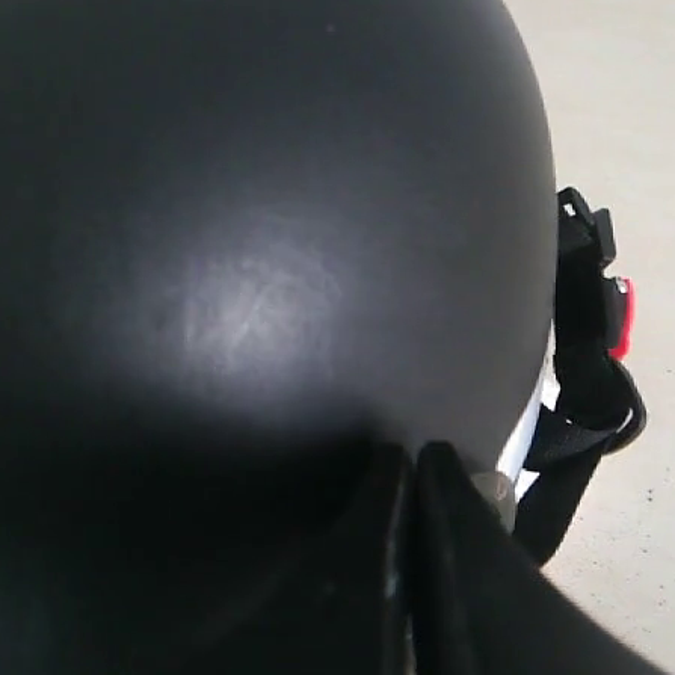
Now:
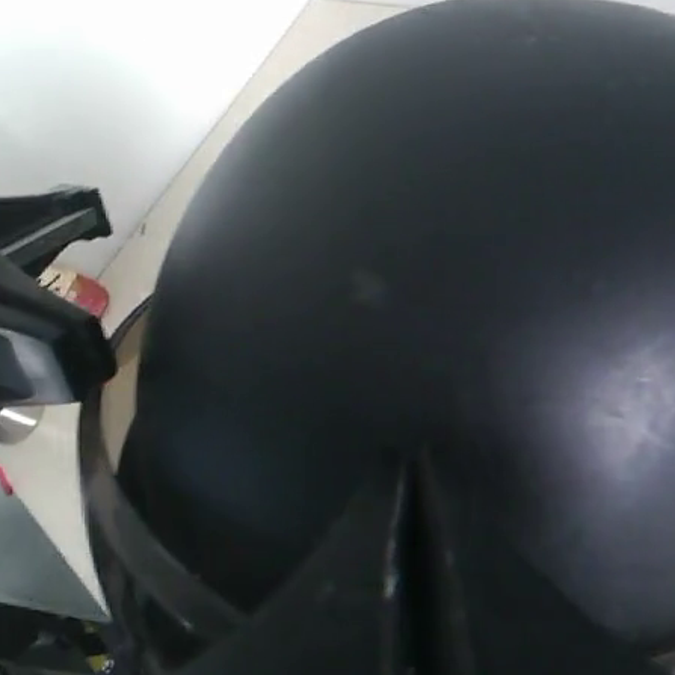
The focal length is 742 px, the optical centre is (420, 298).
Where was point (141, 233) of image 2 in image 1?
out of view
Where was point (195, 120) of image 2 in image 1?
out of view
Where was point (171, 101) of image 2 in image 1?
out of view
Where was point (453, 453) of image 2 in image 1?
moved
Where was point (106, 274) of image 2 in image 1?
out of view
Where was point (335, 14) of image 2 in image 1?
out of view
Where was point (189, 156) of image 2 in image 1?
out of view
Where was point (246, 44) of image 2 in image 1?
out of view
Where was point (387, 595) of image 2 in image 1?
on the gripper
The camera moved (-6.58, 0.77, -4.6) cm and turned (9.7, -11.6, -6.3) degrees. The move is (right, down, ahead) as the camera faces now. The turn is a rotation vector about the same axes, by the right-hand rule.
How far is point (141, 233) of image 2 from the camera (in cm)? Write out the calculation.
In image 1: out of view, so can't triangulate
Depth: about 84.8 cm
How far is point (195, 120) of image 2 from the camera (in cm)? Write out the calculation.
In image 1: out of view, so can't triangulate
Depth: about 84.4 cm
